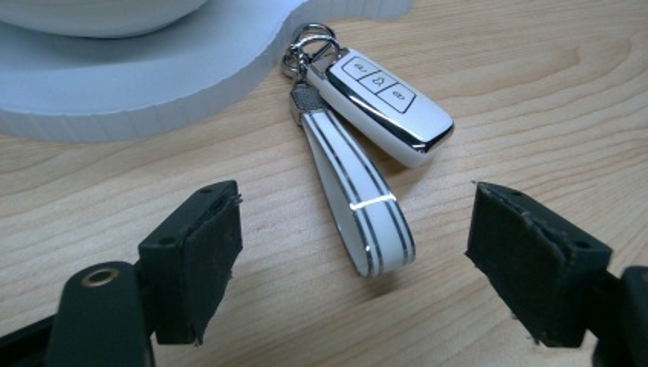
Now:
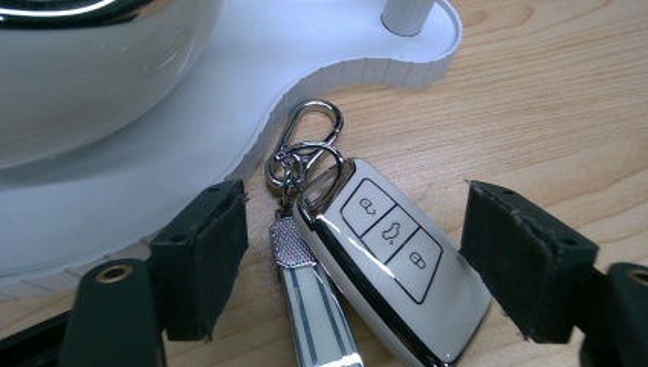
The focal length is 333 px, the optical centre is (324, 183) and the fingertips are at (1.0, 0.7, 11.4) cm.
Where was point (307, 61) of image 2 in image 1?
out of view
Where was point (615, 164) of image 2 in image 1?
[542, 66]
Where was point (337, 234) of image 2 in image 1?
[340, 77]
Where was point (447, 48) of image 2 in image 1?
out of view
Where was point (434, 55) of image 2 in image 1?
out of view
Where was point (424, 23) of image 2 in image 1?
out of view
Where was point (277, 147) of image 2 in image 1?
[288, 47]
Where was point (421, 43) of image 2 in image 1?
out of view
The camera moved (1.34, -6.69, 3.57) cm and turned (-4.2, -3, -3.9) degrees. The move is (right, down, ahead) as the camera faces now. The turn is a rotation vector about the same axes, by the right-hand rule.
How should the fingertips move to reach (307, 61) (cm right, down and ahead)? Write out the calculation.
Match in image 1: out of view, so can't triangulate
Estimated depth ≈ 13.8 cm
Right of the camera = (x - centre x) * depth / focal length = (307 - 324) * 13.8 / 333 = -0.7 cm
Down from the camera = (y - centre y) * depth / focal length = (61 - 183) * 13.8 / 333 = -5.1 cm
From the fingertips = (right, down, depth) - fingertips = (-0.7, -5.1, 13.8) - (1.0, 0.7, 11.4) = (-1.7, -5.8, 2.4) cm
Between the fingers? no
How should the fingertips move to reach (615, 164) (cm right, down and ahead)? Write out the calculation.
Match in image 1: (542, 66)
Lens distortion: small
Without the rotation = (542, 66) rotated by (4.2, 3, 3.9) degrees = (583, 50)
Parallax in y = 50 - 164 = -114 px
Pixels from centre = 50 - 183 = -133 px
Depth = (focal length * move down - pixels from centre * move ahead) / parallax = (333 * (-6.69) - (-133) * 3.57) / (-114) = (-2227.77 - (-474.81)) / (-114) = -1752.96 / (-114) = 15.4 cm
Right of the camera = (x - centre x) * depth / focal length = (615 - 324) * 15.4 / 333 = 13.5 cm
Down from the camera = (y - centre y) * depth / focal length = (164 - 183) * 15.4 / 333 = -0.9 cm
From the fingertips = (right, down, depth) - fingertips = (13.5, -0.9, 15.4) - (1.0, 0.7, 11.4) = (12.5, -1.6, 4.0) cm
Between the fingers? no
